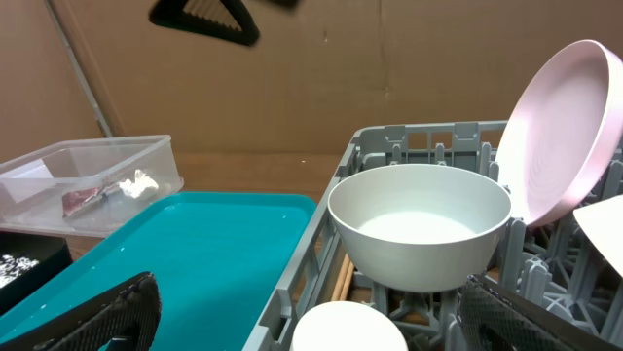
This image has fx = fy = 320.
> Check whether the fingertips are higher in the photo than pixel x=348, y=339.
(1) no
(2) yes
2
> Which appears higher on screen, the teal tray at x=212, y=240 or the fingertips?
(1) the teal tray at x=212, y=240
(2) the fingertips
1
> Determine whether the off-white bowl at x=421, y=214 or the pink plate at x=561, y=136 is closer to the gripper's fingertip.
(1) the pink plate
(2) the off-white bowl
2
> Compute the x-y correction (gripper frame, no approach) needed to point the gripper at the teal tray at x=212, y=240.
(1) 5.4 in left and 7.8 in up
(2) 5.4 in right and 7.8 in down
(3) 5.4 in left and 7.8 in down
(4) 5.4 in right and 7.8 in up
3
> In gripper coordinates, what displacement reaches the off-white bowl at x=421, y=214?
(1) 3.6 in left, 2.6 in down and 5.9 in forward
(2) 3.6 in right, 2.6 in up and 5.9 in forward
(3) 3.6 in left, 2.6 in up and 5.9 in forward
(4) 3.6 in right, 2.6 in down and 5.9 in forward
4
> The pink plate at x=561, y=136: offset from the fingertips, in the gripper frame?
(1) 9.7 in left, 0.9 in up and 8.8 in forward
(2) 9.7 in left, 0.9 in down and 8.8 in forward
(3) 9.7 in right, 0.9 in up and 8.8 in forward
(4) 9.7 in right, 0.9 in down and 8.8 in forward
4
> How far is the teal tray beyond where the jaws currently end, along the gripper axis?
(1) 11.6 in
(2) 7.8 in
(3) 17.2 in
1
